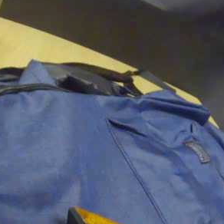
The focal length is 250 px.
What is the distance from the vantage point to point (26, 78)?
0.932ft

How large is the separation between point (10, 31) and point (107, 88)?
0.349 meters

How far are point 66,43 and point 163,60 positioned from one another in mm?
276

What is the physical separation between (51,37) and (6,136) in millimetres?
500

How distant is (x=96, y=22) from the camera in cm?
63.2

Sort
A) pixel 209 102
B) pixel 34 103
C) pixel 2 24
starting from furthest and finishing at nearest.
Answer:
pixel 209 102
pixel 2 24
pixel 34 103

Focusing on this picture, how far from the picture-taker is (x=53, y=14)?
61.3 centimetres

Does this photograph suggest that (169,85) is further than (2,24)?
Yes

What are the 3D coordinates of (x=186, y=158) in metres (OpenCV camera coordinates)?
(0.104, 0.064, 0.323)

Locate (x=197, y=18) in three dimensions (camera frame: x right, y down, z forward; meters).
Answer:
(0.257, -0.271, 0.621)

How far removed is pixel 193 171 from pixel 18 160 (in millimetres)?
220

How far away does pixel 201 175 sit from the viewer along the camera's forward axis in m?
0.306

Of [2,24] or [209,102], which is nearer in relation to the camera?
[2,24]

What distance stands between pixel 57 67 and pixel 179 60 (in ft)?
1.531

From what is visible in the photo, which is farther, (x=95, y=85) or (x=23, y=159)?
(x=95, y=85)

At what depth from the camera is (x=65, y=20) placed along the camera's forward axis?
2.057ft

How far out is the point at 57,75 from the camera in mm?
328

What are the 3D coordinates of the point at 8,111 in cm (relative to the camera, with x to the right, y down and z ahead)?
(-9.8, -0.1, 22.8)

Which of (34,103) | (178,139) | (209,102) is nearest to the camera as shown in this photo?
(34,103)

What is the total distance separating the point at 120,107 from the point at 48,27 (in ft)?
1.416

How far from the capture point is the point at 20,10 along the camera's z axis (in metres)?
0.600

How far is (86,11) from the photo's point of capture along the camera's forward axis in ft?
2.005

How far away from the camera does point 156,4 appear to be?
1.970ft
